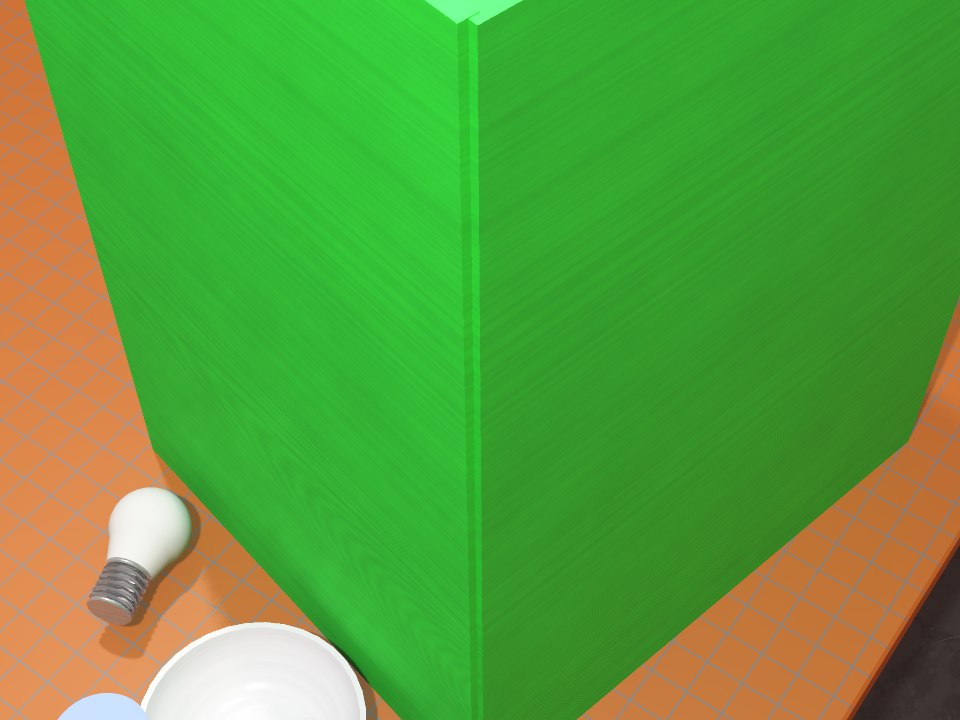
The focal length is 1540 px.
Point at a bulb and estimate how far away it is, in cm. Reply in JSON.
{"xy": [138, 550], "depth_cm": 81.2}
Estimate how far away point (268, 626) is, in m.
0.788
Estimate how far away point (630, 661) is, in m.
0.792
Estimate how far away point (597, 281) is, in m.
0.522
